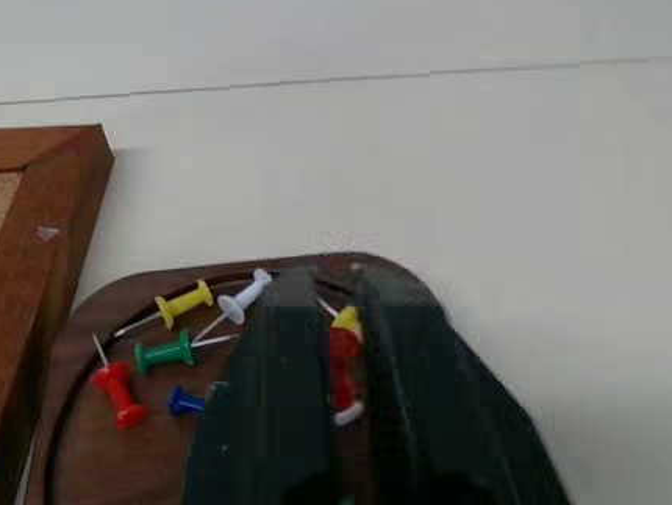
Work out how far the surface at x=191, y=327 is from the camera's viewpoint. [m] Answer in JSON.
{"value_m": 0.146}
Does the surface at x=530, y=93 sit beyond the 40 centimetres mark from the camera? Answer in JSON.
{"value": false}
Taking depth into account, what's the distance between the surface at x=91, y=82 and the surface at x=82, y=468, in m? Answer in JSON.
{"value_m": 0.150}
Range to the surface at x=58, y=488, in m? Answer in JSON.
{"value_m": 0.120}
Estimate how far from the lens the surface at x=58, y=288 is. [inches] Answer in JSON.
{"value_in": 6.0}
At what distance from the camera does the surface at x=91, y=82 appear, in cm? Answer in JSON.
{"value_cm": 22.0}
